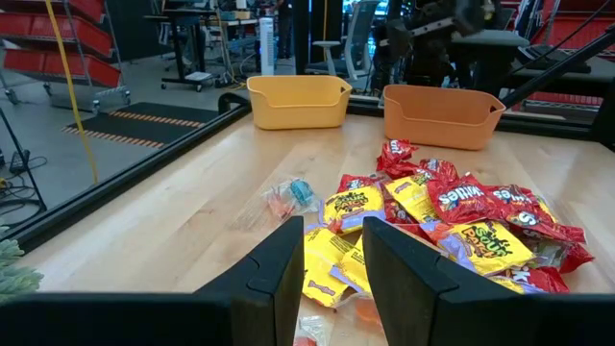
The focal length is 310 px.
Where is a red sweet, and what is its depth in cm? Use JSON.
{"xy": [466, 205], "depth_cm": 31.1}
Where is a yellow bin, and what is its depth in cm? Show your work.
Position in the image: (306, 109)
Edges: (251, 102), (347, 102)
Apparent size = 347 - 251 = 96 px
Physical size ≈ 18.7 cm
Depth = focal length × physical size / apparent size = 310 × 18.7 / 96 = 60.4 cm
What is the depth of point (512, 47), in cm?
99.3
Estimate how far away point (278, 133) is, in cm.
60.4
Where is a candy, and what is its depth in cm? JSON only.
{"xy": [325, 246], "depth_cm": 29.8}
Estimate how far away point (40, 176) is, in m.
2.156
